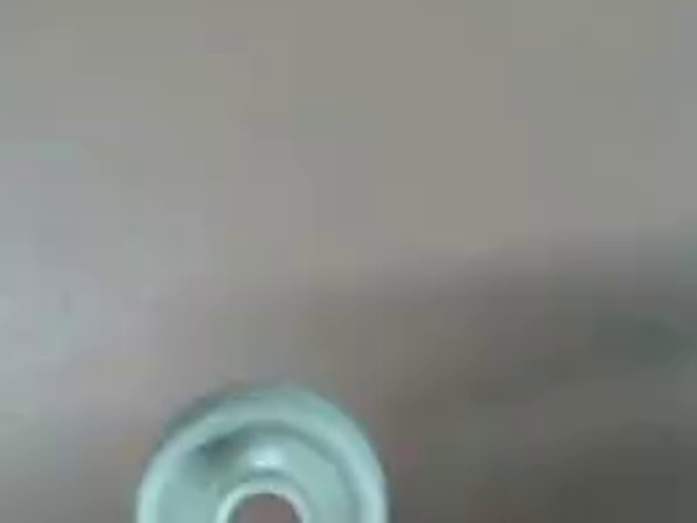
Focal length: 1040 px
The real-world distance between pixel 572,138 and pixel 105,46 is approximately 13.4 cm.
Checking pixel 371,481 against pixel 73,459, the farther from the camera turns out to be pixel 73,459.
Pixel 105,46 appears at a camera distance of 29.9 cm.
The camera sees pixel 572,138 at a depth of 30.7 cm.
The 3D distance between pixel 159,360 and pixel 371,481 comes to 18.0 cm.
